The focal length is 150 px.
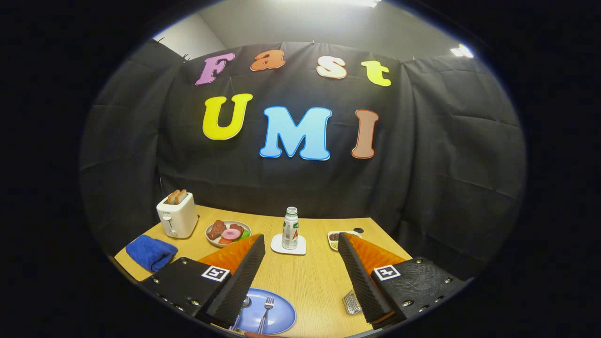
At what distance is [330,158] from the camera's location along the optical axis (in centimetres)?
80.4

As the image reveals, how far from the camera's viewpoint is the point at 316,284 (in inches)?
13.85

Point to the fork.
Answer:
(265, 311)

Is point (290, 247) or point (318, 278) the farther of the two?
point (290, 247)

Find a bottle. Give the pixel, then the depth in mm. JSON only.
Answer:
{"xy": [290, 229], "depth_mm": 525}

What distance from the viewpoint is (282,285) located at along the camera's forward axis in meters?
0.34

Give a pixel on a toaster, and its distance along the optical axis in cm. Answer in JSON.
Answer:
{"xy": [176, 215], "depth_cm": 41.8}

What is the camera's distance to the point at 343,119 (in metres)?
0.76

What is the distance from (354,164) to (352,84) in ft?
1.78

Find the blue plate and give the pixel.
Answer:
(282, 319)

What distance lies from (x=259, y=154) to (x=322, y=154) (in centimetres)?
33.5

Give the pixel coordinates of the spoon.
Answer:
[245,302]

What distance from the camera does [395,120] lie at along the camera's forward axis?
2.491ft

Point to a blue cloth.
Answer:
(151, 252)

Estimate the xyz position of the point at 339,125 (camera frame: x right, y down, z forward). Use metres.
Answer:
(0.192, -0.307, 0.769)

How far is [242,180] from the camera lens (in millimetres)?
812

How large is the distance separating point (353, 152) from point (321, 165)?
0.633 feet

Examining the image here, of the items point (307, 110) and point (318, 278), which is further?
point (307, 110)

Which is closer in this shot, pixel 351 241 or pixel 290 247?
pixel 351 241

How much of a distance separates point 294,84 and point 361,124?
45.4 centimetres

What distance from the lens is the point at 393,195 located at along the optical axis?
823mm

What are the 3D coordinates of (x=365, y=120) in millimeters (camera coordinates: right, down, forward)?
(344, -353, 768)

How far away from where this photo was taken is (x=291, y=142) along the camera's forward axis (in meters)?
0.78
